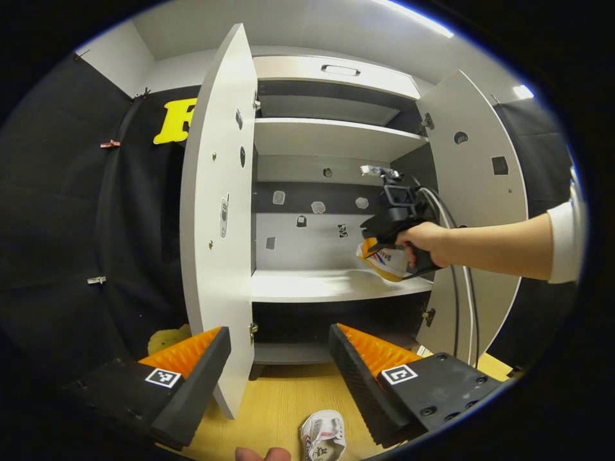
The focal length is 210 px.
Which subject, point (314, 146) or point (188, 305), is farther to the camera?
point (314, 146)

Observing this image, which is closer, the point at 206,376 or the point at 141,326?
the point at 206,376

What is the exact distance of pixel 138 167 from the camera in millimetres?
667

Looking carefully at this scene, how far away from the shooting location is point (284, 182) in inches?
25.75

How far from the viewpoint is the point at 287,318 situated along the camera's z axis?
61.8 cm

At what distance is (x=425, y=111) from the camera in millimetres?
425

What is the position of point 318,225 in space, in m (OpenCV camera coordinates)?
(0.038, -0.020, 0.683)

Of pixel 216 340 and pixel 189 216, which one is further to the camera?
pixel 189 216

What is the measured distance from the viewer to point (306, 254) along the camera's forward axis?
0.680m

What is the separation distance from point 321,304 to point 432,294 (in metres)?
0.379

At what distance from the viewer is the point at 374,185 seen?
27.93 inches

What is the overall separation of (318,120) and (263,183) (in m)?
0.301

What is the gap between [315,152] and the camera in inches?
24.75

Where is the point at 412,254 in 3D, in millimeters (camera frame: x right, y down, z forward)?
(195, 48, 339)

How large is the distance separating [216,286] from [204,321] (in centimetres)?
4.9

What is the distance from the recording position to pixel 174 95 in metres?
0.704

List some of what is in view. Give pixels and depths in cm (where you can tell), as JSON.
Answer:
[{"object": "shoe", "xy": [385, 261], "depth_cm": 44.6}, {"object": "wooden floor", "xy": [271, 410]}]

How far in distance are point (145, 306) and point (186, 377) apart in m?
0.928
